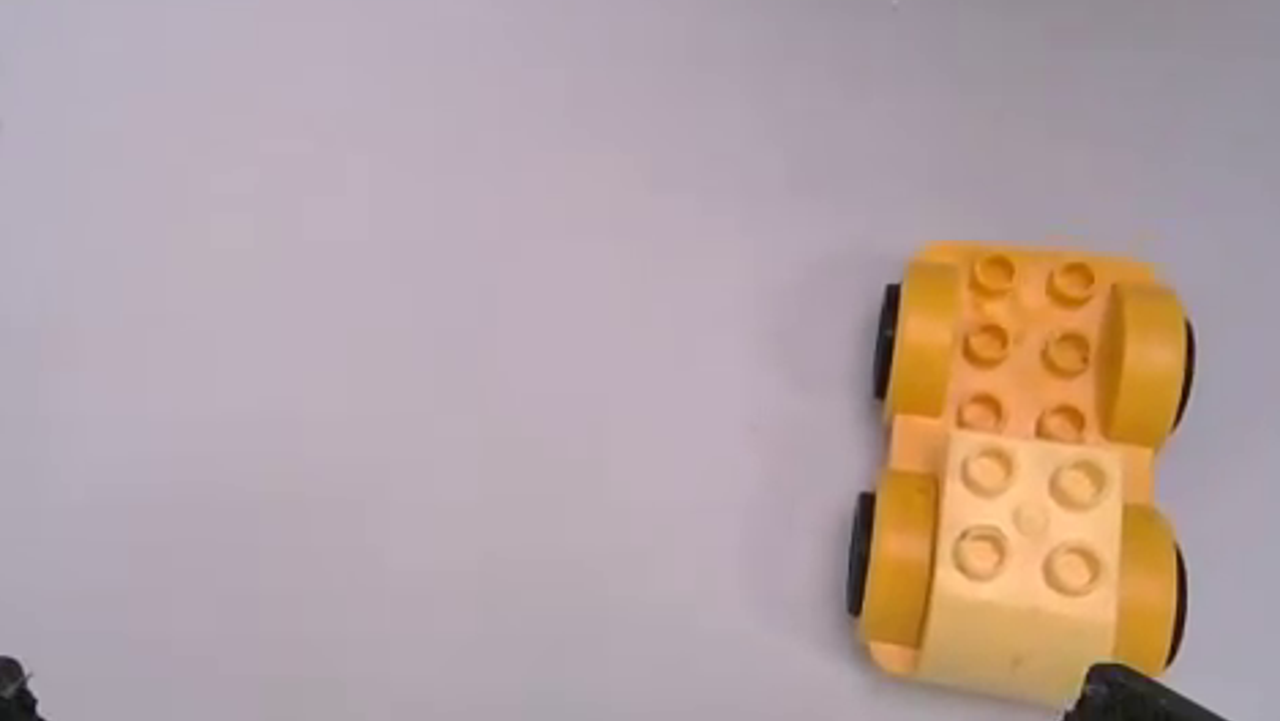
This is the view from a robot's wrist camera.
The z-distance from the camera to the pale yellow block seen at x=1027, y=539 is 7.8 in.
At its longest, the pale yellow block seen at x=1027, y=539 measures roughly 1.9 in.
